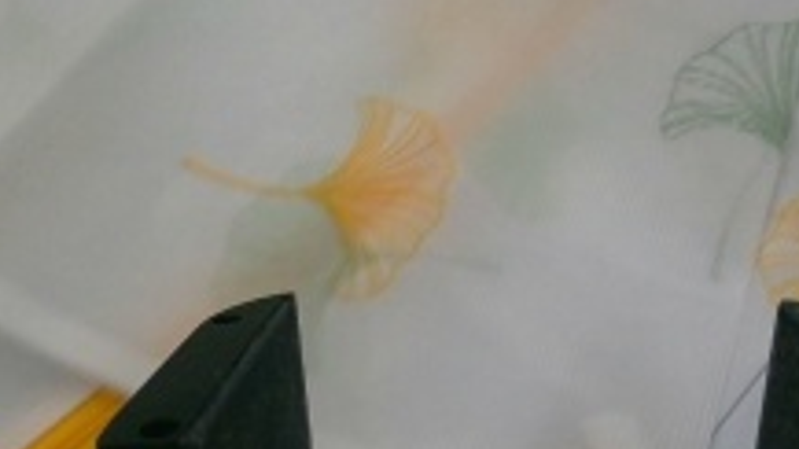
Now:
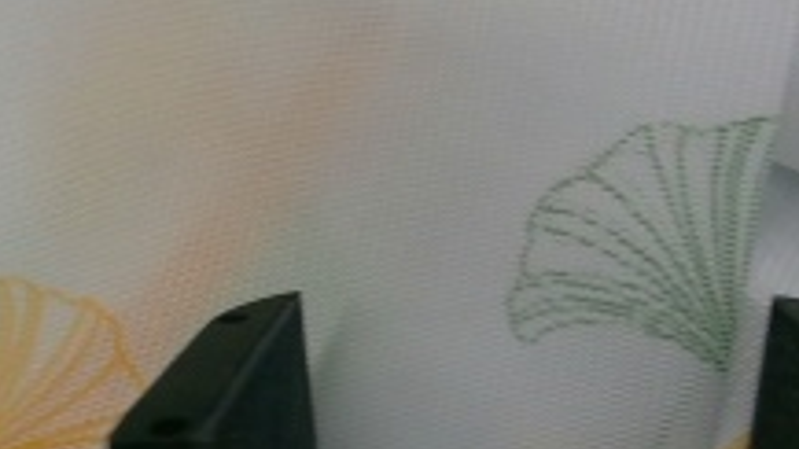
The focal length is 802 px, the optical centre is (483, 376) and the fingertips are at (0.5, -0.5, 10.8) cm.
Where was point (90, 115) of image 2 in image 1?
[421, 20]
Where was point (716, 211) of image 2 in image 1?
[784, 68]
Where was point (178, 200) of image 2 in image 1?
[471, 67]
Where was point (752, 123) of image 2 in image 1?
out of view
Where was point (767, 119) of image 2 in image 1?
out of view
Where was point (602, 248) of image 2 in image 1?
[716, 88]
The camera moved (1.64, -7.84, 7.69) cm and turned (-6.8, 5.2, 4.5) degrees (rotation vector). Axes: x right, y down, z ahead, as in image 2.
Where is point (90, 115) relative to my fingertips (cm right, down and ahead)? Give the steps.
In image 1: (421, 20)
Lens distortion: small
Without the rotation = (421, 20) rotated by (6.8, -5.2, -4.5) degrees = (307, -97)
Shift in x = 307 − 90 = 217 px
Pixels from centre = 307 − 483 = -176 px
Depth = (focal length × move right − pixels from centre × move ahead) / shift = (802 × 1.64 − (-176) × 7.69) / 217 = (1315.28 − (-1353.44)) / 217 = 2668.72 / 217 = 12.3 cm
Right of the camera = (x − centre x) × depth / focal length = (90 − 483) × 12.3 / 802 = -6.0 cm
Down from the camera = (y − centre y) × depth / focal length = (115 − 376) × 12.3 / 802 = -4.0 cm
Offset = (right, down, depth) − fingertips = (-6.0, -4.0, 12.3) − (0.5, -0.5, 10.8) = (-6.5, -3.5, 1.5) cm
Would closing now pinch that exact spot? no
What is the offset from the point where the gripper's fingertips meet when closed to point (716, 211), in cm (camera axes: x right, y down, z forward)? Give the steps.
In image 1: (784, 68)
Lens distortion: small
Without the rotation = (784, 68) rotated by (6.8, -5.2, -4.5) degrees = (689, -57)
Shift in y = -57 − 211 = -268 px
Pixels from centre = -57 − 376 = -433 px
Depth = (focal length × move down − pixels from centre × move ahead) / shift = (802 × (-7.84) − (-433) × 7.69) / (-268) = (-6287.68 − (-3329.77)) / (-268) = -2957.91 / (-268) = 11.0 cm
Right of the camera = (x − centre x) × depth / focal length = (716 − 483) × 11.0 / 802 = 3.2 cm
Down from the camera = (y − centre y) × depth / focal length = (211 − 376) × 11.0 / 802 = -2.3 cm
Offset = (right, down, depth) − fingertips = (3.2, -2.3, 11.0) − (0.5, -0.5, 10.8) = (2.7, -1.8, 0.2) cm
Would closing now pinch that exact spot? maybe
